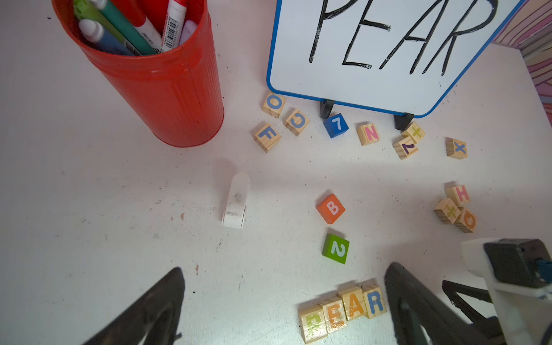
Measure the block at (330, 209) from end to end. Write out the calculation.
Real size ≈ 3.3 cm
Edge pixels: (322, 216), (340, 202)
Apparent size = √((340 - 322)² + (216 - 202)²) = 23 px
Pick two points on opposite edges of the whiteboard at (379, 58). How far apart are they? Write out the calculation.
Real size ≈ 30.5 cm
Edge pixels: (269, 58), (475, 58)
Apparent size = 475 - 269 = 206 px
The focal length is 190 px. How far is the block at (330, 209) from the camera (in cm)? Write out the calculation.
Distance from the camera = focal length × real size / apparent size = 190 × 3.3 / 23 = 27.3 cm
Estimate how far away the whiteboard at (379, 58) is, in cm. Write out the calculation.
Distance from the camera = focal length × real size / apparent size = 190 × 30.5 / 206 = 28.1 cm
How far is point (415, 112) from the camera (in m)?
0.345
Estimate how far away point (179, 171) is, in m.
0.262
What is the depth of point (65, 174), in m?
0.234
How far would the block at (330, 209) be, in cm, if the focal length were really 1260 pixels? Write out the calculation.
Distance from the camera = focal length × real size / apparent size = 1260 × 3.3 / 23 = 180.8 cm
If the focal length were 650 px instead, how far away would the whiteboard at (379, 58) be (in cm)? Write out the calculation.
Distance from the camera = focal length × real size / apparent size = 650 × 30.5 / 206 = 96.2 cm
